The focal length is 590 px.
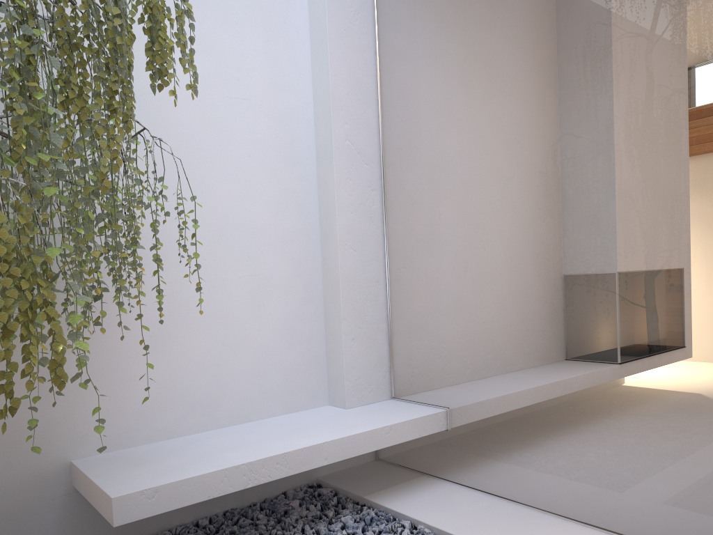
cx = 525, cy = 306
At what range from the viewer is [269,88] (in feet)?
9.88

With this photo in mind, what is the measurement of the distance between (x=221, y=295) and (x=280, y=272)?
0.32 metres

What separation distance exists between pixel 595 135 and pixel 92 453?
2.46 m

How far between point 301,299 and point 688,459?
216 centimetres

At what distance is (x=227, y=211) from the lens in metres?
2.87

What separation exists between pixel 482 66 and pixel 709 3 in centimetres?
111

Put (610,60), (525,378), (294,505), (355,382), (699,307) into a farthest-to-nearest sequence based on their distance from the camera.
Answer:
(355,382) > (294,505) > (525,378) > (610,60) > (699,307)

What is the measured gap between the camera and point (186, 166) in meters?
2.74

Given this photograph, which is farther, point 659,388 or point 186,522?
point 186,522

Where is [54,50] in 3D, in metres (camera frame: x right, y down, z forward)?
(-1.25, -0.68, 1.55)

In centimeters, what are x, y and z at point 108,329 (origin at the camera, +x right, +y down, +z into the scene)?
(-178, 9, 252)

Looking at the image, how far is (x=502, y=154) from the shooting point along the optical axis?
2.64 meters

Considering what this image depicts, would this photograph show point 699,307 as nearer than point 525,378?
Yes

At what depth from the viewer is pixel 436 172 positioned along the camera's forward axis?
9.71 feet

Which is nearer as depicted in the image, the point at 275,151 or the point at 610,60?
the point at 610,60

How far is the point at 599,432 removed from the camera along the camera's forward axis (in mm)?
2367

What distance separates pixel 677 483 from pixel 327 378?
6.64ft

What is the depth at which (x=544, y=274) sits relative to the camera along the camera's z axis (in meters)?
2.51

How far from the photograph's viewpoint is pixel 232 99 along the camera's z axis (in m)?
2.88

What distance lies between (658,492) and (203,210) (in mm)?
2428

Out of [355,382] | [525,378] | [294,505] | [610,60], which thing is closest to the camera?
[610,60]

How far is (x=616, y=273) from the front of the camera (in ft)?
7.42

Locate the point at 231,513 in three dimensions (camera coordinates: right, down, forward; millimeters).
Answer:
(-1405, 1011, 2876)
